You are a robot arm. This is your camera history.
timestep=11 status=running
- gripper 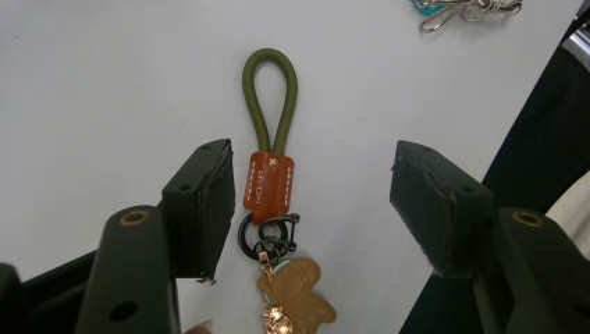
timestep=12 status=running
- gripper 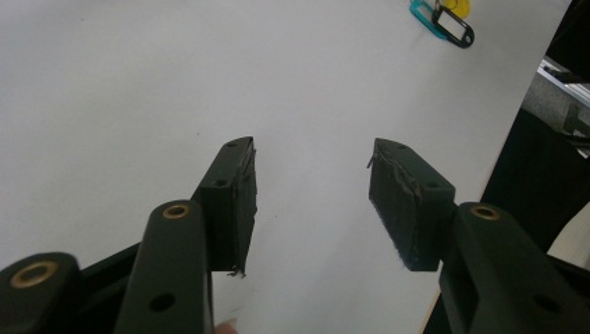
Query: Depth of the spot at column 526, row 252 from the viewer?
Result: 2.4 inches.
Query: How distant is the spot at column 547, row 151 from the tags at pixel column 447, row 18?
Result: 8.0 inches.
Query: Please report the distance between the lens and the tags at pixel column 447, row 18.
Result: 10.4 inches.
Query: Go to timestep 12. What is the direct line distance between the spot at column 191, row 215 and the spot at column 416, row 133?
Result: 7.5 inches.
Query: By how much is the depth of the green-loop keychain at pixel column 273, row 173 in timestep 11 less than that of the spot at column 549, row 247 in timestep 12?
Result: 4.9 inches.
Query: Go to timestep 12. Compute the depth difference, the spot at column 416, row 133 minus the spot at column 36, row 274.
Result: 6.6 inches.
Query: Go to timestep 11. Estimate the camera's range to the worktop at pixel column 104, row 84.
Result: 6.6 inches.
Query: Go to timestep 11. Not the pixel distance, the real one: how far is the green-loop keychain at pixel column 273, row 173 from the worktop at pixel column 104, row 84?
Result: 4.2 inches.
